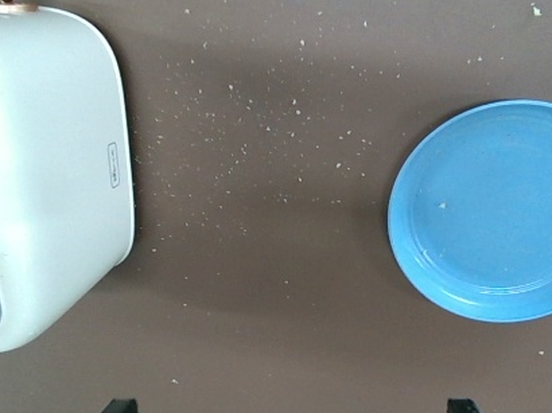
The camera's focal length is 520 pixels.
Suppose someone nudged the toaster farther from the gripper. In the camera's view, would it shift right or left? left
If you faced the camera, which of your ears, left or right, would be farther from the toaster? left
